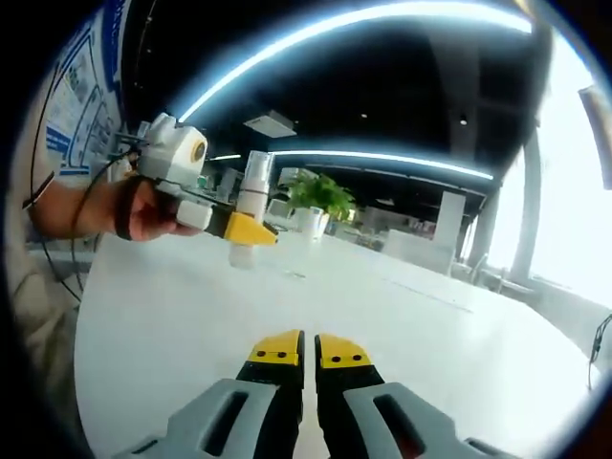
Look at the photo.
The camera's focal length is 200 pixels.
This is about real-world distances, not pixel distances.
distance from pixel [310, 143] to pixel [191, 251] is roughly 4.30 m
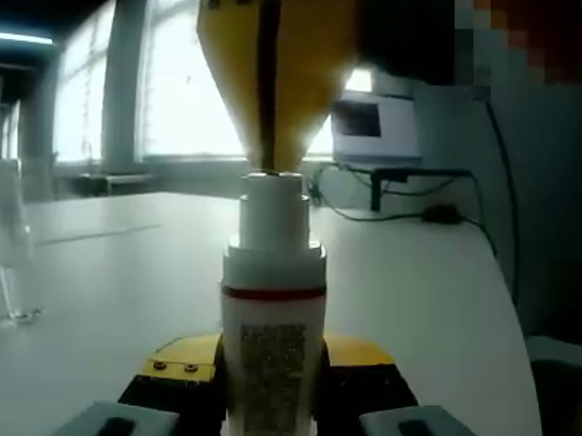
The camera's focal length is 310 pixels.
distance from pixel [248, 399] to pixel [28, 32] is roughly 4.85 m
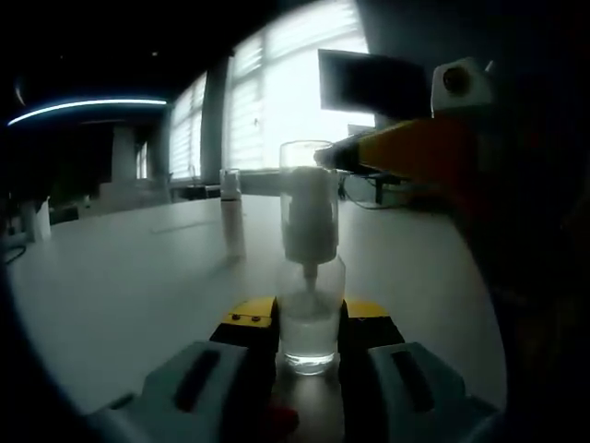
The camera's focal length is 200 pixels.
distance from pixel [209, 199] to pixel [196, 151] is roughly 2.11 m
